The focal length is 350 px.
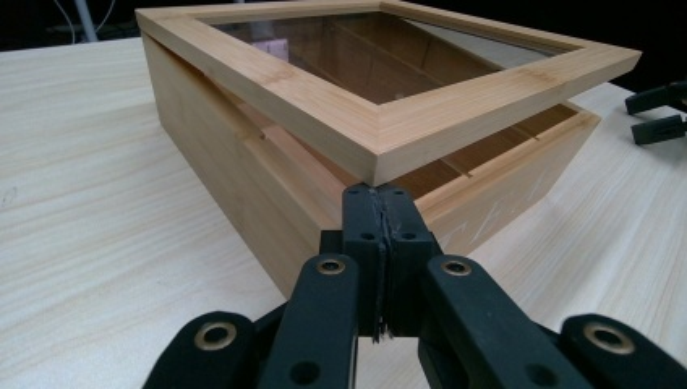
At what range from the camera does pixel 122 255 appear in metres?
0.192

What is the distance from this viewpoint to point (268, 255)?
0.188 m

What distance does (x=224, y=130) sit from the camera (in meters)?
0.180

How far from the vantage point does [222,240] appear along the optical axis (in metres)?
0.209

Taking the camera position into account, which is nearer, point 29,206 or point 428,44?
point 29,206

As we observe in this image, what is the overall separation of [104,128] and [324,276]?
0.281m

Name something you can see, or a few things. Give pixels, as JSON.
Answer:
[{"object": "glass-paned lid", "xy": [405, 55]}]

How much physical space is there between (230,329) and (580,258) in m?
0.263

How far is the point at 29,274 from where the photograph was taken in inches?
6.93

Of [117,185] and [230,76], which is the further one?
[117,185]

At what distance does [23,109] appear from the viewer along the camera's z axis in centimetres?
27.4

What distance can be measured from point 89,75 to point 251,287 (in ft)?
0.933

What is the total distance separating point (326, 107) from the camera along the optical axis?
0.112 metres

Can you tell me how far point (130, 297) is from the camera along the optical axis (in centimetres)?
17.5

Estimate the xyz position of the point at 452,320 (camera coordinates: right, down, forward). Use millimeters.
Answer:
(19, 22, 60)

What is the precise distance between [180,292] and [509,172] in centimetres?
18.3

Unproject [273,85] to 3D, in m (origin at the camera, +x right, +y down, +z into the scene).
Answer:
(-0.026, -0.041, 0.130)

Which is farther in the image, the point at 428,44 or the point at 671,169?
the point at 671,169
